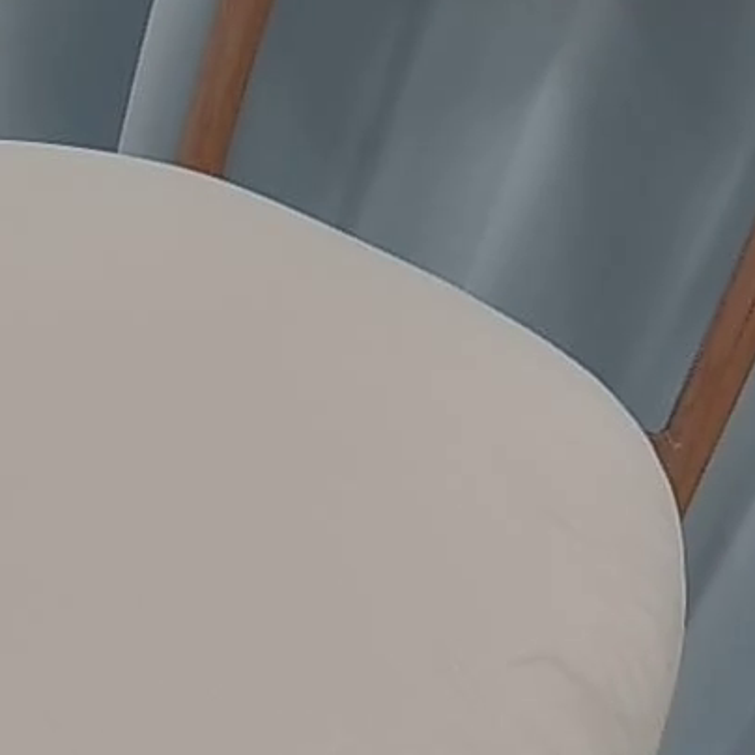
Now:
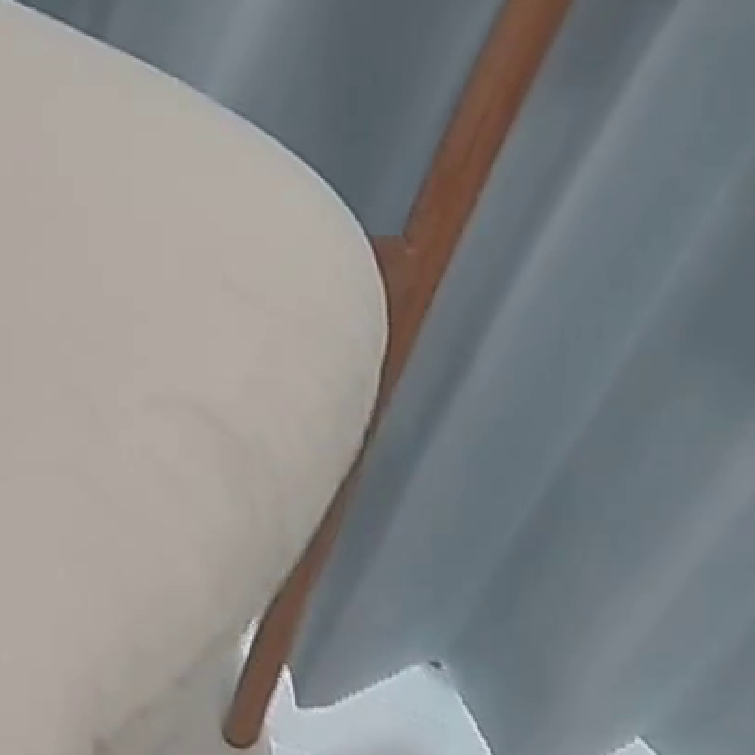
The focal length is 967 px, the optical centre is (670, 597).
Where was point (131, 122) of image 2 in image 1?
[423, 335]
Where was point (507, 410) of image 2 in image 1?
out of view
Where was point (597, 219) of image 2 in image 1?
out of view
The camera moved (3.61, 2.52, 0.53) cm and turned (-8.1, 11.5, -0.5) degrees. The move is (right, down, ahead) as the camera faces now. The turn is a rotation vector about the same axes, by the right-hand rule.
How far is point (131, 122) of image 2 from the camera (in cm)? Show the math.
In image 1: (423, 335)
Lens distortion: too large to triangulate
Estimated depth ≈ 29.2 cm
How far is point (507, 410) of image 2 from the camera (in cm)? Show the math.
In image 1: out of view, so can't triangulate
Estimated depth ≈ 59.5 cm
